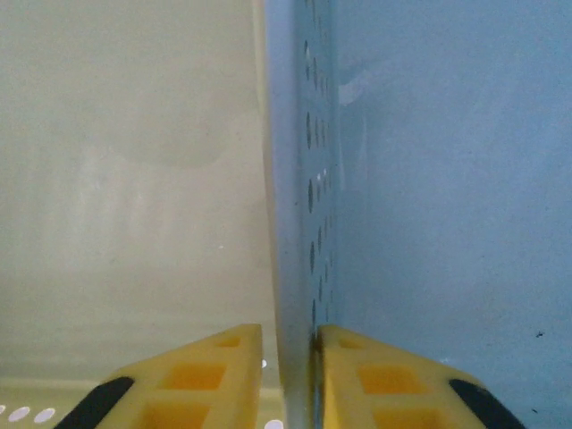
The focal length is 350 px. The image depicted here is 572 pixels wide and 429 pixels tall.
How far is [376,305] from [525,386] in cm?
7.3

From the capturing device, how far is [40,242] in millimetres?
176

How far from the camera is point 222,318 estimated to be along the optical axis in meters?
0.17

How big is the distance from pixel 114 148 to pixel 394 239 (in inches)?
5.08

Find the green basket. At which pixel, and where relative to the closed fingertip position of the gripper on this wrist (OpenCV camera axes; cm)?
[134,179], offset (-6.9, -5.0, 6.4)

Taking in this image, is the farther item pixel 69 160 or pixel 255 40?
pixel 69 160

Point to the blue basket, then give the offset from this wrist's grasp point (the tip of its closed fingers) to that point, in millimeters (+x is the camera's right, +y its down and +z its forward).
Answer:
[446,179], offset (63, -48, 45)

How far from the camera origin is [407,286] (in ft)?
0.49

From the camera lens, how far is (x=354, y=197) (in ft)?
0.48

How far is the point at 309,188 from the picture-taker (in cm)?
8.3

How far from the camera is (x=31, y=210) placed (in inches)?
6.80

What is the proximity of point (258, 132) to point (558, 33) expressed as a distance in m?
0.11

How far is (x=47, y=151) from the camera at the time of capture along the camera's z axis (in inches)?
6.42

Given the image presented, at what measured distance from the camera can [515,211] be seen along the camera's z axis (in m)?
0.14

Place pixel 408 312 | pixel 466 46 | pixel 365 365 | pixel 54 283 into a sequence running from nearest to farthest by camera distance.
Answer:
pixel 365 365, pixel 466 46, pixel 408 312, pixel 54 283

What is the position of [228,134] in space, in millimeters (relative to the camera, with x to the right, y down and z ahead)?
(-24, -34, 148)

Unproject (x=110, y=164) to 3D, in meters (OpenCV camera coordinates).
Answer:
(-0.079, -0.023, 0.159)

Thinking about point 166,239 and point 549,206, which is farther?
point 166,239

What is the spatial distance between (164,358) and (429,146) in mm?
119
